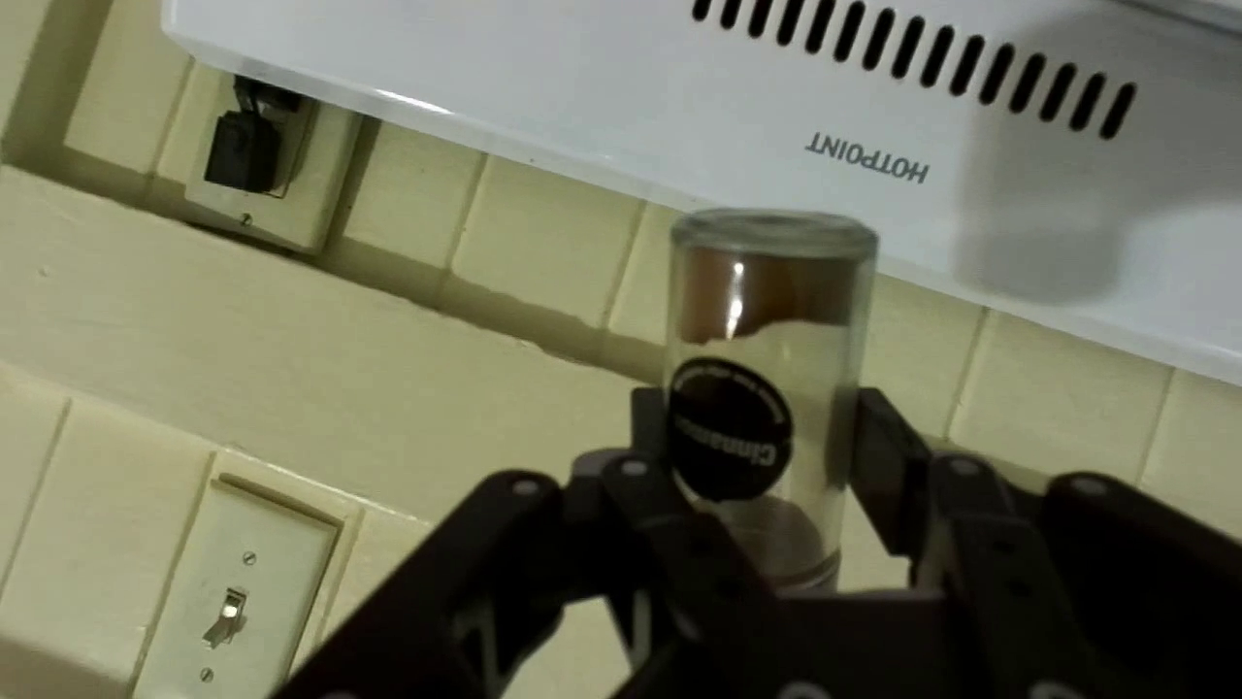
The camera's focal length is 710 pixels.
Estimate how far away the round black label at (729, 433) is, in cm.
15.0
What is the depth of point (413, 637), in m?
0.09
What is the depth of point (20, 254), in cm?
35.3
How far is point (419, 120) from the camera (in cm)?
30.5
